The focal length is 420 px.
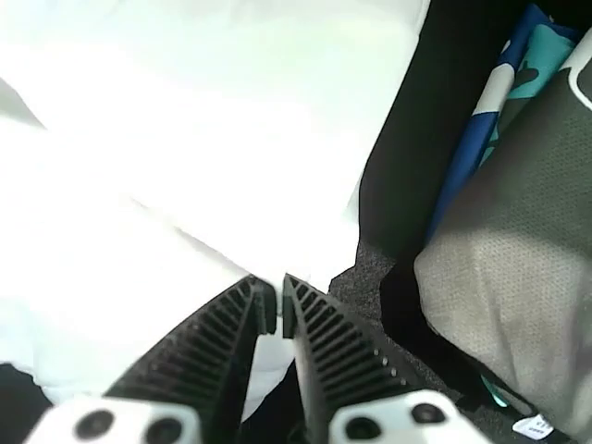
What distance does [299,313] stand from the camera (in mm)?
113

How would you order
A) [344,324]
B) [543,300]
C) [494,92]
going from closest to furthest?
[344,324] → [543,300] → [494,92]

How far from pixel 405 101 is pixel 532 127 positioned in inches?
2.32

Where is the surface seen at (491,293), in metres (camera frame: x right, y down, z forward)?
(0.068, 0.026, 0.144)

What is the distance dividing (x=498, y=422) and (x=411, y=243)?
0.117 metres

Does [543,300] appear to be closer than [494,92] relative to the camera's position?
Yes

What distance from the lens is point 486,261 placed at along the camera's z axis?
0.146 metres

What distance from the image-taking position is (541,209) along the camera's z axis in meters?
0.145

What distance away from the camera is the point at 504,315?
14.4 cm

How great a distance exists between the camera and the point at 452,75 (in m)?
0.197

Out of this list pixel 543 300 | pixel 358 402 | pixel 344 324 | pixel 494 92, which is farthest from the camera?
pixel 494 92

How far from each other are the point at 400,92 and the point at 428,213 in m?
0.061

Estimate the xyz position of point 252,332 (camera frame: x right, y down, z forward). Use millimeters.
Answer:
(-11, 32, 116)

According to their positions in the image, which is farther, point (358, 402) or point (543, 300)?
point (543, 300)

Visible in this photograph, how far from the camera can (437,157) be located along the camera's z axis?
205mm

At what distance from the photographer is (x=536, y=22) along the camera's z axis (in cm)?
18.6

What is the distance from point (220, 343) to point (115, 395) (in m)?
0.025

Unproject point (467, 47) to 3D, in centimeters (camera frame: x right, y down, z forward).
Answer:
(8.1, -7.8, 19.5)

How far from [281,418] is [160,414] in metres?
0.174

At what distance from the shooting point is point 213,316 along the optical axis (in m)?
0.110

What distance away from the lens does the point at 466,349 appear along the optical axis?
14.3cm

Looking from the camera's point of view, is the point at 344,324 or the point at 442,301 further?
the point at 442,301

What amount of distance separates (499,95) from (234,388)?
6.64 inches
